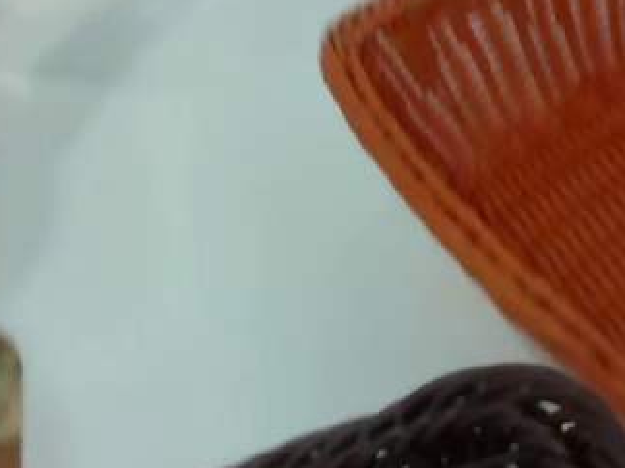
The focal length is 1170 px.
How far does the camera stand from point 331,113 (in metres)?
0.577

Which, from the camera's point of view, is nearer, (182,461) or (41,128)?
(182,461)

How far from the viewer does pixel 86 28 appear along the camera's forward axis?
695 millimetres

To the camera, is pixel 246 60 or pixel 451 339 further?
pixel 246 60

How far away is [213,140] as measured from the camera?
0.587 m

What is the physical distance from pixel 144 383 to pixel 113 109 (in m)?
0.198

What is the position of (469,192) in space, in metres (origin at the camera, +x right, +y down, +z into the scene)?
(0.067, -0.018, 0.497)

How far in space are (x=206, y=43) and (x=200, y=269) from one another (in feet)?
0.581

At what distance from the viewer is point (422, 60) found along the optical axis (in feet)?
1.598

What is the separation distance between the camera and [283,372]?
467 mm

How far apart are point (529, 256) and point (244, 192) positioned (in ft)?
0.492

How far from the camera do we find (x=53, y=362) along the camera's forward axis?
506mm

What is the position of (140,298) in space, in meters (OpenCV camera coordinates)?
(-0.076, 0.029, 0.520)

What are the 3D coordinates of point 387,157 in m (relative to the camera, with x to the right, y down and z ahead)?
(0.027, -0.027, 0.420)

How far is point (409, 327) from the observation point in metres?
0.465

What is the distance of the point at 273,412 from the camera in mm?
454

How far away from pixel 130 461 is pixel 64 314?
0.095 m

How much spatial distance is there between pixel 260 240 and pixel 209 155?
0.240 ft

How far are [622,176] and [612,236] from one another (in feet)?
0.114

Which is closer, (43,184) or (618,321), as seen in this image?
(618,321)

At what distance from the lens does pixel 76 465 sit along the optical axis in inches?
18.21
